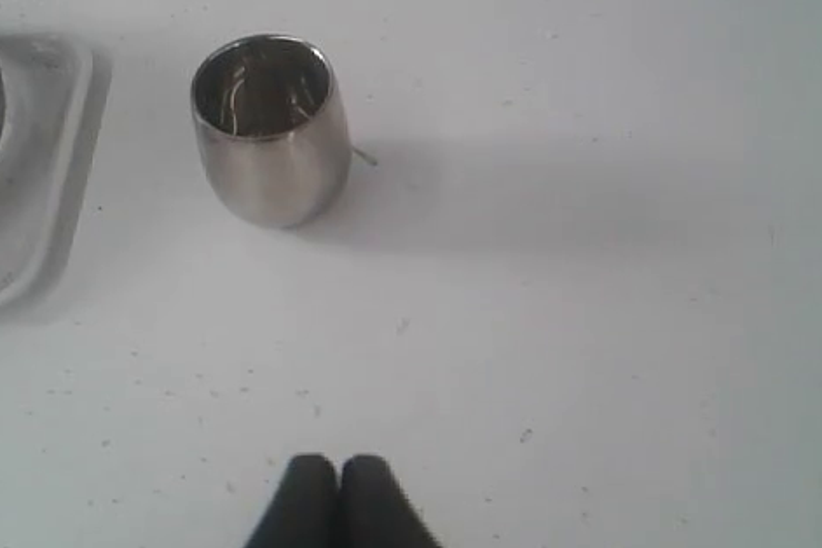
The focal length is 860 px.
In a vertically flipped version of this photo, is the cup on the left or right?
Left.
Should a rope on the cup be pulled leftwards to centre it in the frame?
No.
